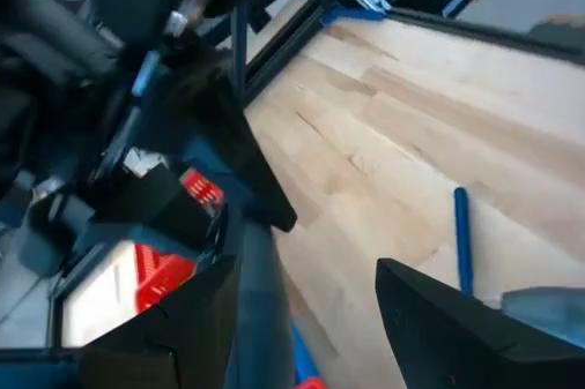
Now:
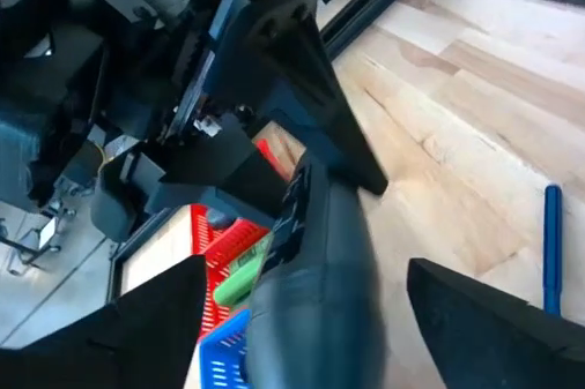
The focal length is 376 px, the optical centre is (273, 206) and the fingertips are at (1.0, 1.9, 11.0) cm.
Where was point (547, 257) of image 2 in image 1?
[460, 249]
